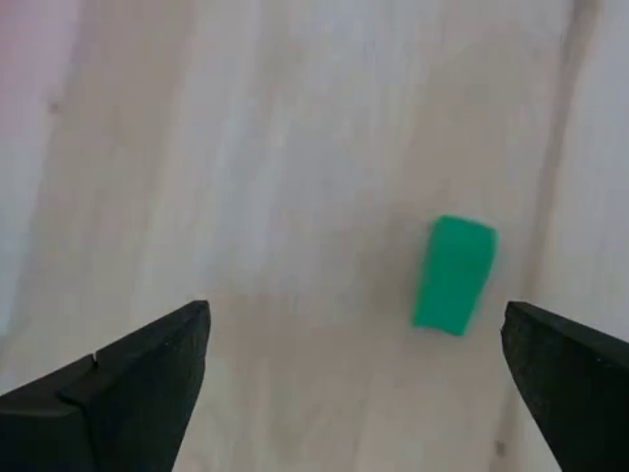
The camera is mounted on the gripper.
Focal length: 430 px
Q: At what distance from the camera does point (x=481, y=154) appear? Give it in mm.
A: about 154 millimetres
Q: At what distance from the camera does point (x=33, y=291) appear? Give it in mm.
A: about 162 millimetres
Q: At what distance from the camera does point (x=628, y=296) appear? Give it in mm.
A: about 145 millimetres
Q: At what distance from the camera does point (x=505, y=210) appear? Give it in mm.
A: about 151 millimetres
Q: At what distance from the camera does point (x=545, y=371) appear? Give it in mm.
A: about 88 millimetres
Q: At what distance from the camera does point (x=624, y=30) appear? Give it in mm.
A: about 154 millimetres
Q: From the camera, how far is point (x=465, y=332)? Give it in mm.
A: about 148 millimetres
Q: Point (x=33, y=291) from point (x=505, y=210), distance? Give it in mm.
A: about 180 millimetres
